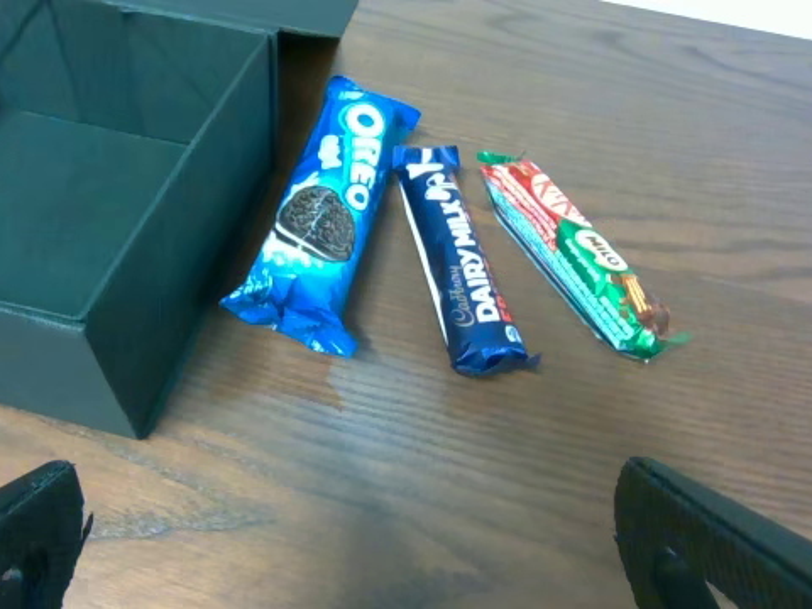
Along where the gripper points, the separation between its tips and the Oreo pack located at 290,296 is 5 inches.
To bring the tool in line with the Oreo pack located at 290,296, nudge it left.
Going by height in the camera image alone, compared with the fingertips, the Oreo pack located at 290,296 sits higher.
